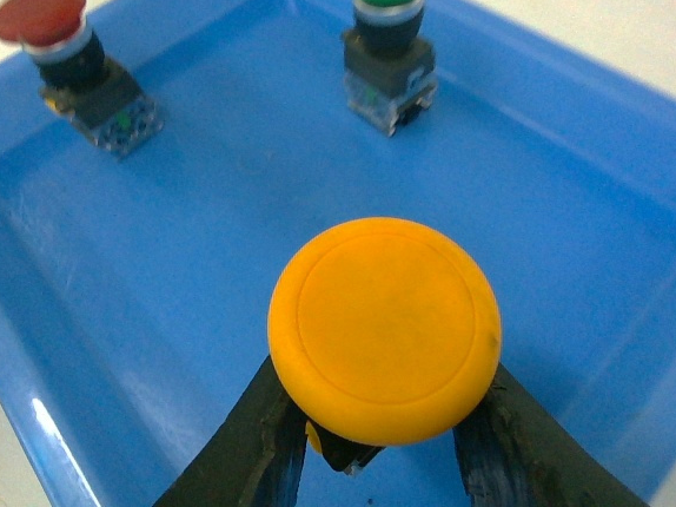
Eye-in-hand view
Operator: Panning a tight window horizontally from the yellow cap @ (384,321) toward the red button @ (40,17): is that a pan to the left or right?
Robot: Left.
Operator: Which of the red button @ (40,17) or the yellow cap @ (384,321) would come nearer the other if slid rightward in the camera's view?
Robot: The red button.
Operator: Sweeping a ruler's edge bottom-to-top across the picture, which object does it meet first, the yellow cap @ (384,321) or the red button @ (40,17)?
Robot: The yellow cap.
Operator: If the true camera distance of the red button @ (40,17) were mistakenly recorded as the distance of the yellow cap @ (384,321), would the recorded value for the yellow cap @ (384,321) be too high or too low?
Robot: Too high.
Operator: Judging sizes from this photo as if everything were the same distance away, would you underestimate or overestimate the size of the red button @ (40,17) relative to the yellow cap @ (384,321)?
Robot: Underestimate.
